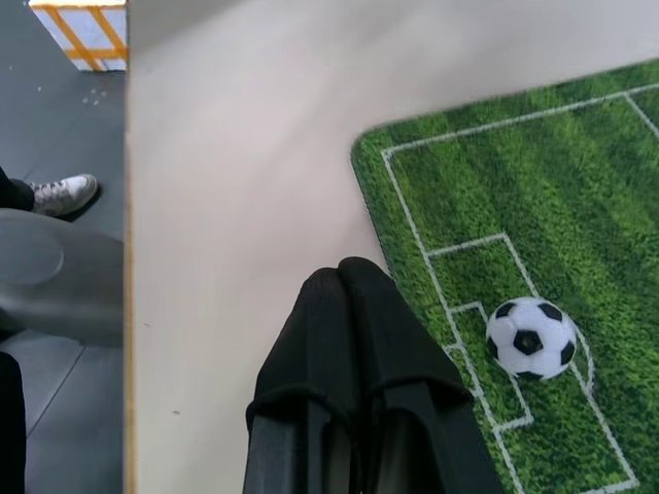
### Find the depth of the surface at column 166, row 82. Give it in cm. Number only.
19.0

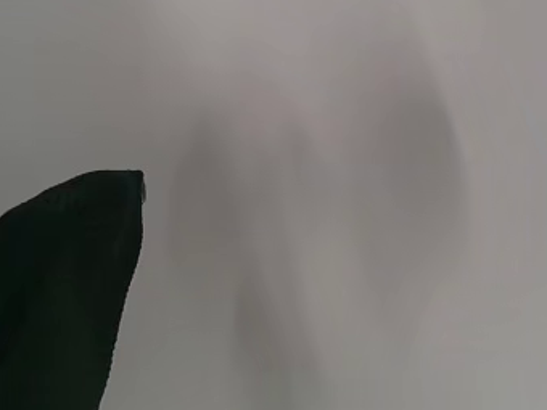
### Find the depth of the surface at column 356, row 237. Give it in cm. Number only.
14.4

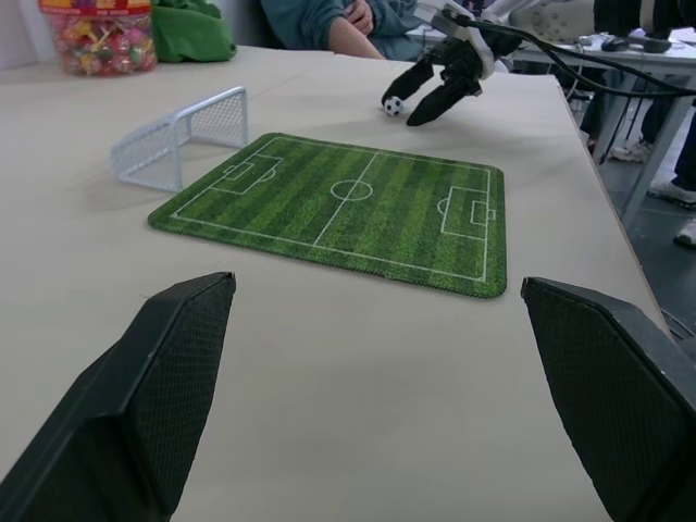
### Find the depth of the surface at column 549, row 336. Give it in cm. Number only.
8.9

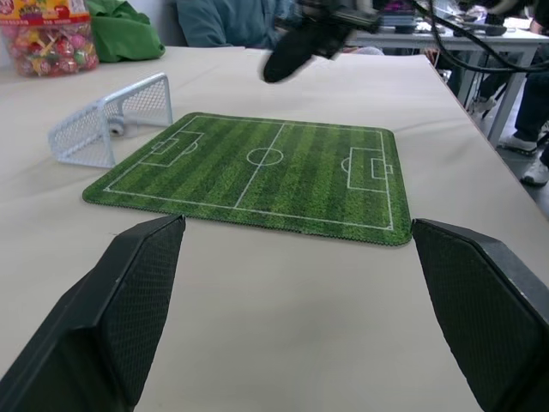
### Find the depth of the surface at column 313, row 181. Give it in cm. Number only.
26.8

